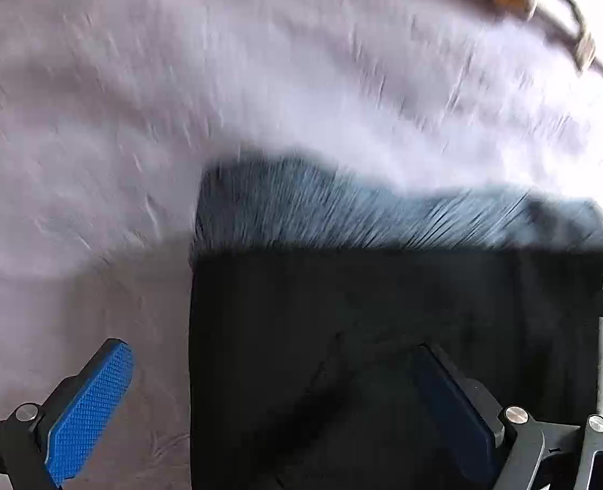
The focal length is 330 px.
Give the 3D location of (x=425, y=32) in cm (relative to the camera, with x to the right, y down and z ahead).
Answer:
(12.2, -19.9, 25.3)

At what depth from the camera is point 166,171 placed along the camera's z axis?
0.178m

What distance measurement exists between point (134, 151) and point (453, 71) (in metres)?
0.268

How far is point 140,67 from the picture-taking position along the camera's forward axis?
186mm

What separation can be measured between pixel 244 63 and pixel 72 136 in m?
0.126

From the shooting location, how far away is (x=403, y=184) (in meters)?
0.213

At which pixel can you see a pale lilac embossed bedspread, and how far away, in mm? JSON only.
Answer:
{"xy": [50, 120], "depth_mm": 166}

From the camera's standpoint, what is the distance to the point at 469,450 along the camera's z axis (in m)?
0.066

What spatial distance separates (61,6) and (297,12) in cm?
21.4

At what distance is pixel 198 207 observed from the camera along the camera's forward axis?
178mm

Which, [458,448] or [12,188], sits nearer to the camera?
[458,448]

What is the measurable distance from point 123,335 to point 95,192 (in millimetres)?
85

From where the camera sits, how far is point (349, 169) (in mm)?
205

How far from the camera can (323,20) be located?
229 mm

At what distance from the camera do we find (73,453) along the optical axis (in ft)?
0.195

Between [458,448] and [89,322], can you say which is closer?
[458,448]

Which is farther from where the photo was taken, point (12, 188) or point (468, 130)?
point (468, 130)

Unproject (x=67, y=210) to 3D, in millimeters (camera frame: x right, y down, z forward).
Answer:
(-137, -20, 161)
